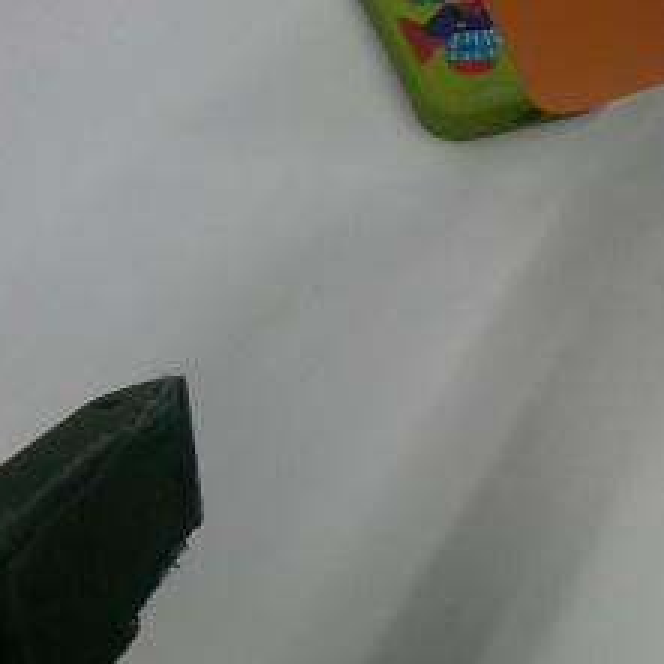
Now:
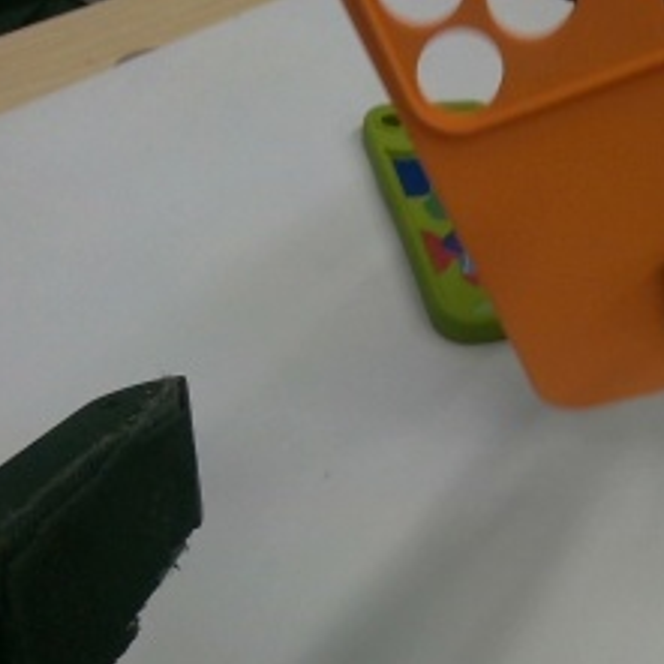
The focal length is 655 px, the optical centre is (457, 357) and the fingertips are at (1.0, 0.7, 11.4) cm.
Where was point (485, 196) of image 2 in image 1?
out of view
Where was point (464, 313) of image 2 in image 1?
[456, 105]
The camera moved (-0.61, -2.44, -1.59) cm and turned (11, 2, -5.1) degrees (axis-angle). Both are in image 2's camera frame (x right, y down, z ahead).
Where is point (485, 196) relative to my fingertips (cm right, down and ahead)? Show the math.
Same point in image 1: out of view, so can't triangulate
Depth by eye: about 14.0 cm
Right of the camera = (x - centre x) * depth / focal length = (485 - 457) * 14.0 / 655 = 0.6 cm
Down from the camera = (y - centre y) * depth / focal length = (196 - 357) * 14.0 / 655 = -3.4 cm
Offset = (right, down, depth) - fingertips = (0.6, -3.4, 14.0) - (1.0, 0.7, 11.4) = (-0.4, -4.1, 2.6) cm
Would closing now pinch that exact spot? no
